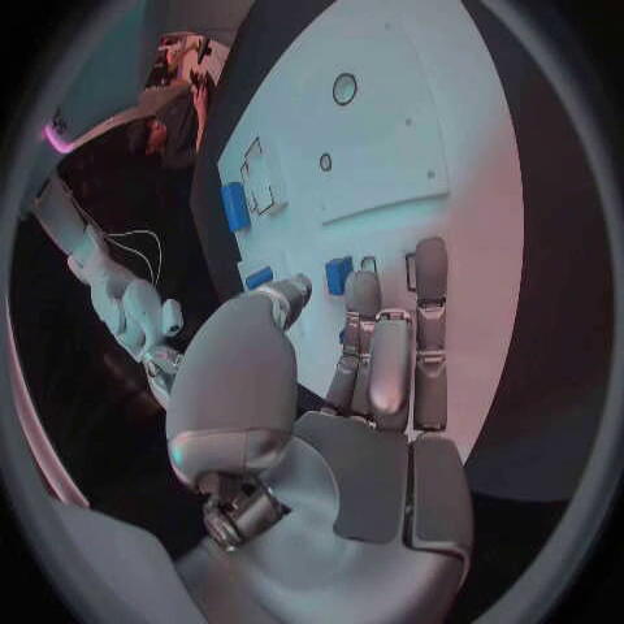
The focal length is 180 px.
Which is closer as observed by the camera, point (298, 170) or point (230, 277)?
point (298, 170)

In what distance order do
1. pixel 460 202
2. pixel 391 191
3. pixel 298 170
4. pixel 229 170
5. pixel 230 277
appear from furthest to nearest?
pixel 230 277, pixel 229 170, pixel 298 170, pixel 391 191, pixel 460 202

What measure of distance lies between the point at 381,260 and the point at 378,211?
0.03 m

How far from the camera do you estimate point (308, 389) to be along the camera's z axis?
0.34m

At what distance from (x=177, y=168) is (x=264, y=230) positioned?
115.9cm

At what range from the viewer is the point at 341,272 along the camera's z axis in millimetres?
138

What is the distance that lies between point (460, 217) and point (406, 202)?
39 mm

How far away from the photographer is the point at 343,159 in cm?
12.0

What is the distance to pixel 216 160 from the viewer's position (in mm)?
276

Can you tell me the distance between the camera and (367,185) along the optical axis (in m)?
0.12

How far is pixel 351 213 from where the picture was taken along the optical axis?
0.14 meters

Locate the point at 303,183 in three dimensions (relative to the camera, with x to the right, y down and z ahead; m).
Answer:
(-0.009, -0.103, 0.161)

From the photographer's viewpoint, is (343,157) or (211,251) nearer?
(343,157)

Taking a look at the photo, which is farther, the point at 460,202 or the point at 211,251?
the point at 211,251

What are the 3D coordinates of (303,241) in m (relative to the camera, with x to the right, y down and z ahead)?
(-0.010, -0.064, 0.193)

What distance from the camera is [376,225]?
129 mm

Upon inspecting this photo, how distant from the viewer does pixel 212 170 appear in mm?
304

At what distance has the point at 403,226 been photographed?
0.11 metres

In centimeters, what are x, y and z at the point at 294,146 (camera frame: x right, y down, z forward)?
(-1.9, -13.4, 14.9)

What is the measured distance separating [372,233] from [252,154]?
159mm

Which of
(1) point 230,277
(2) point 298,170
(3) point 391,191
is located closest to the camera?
(3) point 391,191

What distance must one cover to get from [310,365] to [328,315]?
4.26 inches

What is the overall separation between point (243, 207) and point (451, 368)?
1.006 ft
